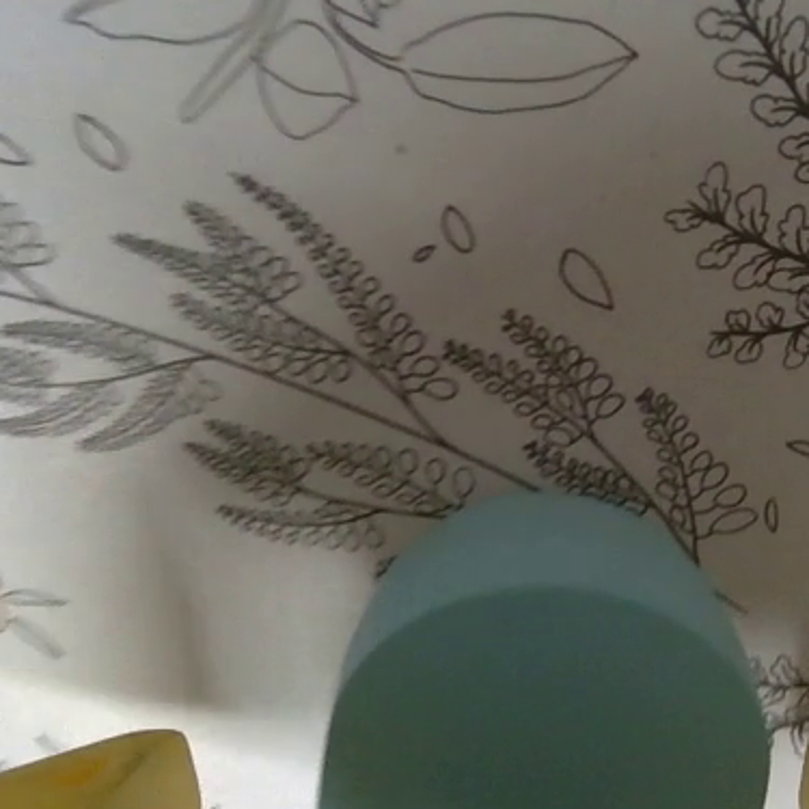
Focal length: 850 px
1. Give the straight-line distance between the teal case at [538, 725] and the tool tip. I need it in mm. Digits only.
25
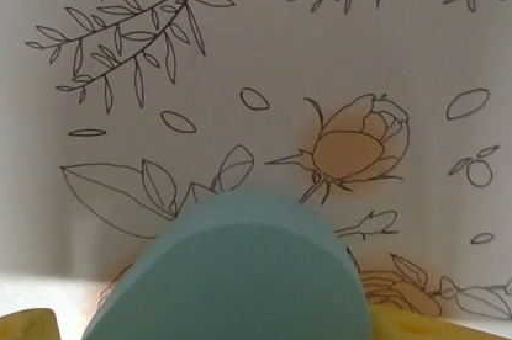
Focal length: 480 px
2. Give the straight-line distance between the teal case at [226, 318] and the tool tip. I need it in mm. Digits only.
20
